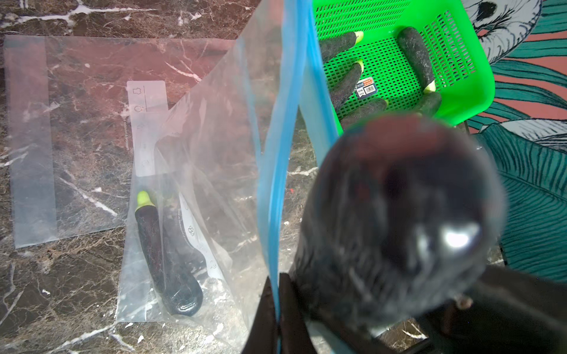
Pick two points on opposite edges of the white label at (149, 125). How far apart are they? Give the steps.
Real span ~ 13.5 cm
Edge pixels: (145, 81), (155, 172)
Span in the image = sqrt((155 - 145)**2 + (172 - 81)**2) = 92 px
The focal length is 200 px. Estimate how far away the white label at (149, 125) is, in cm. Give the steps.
Depth = focal length * real span / span in the image = 200 * 13.5 / 92 = 29.3 cm
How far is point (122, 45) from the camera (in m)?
0.31
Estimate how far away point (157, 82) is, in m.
0.31
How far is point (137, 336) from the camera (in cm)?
26.2
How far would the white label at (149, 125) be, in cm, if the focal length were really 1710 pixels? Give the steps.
Depth = focal length * real span / span in the image = 1710 * 13.5 / 92 = 250.9 cm
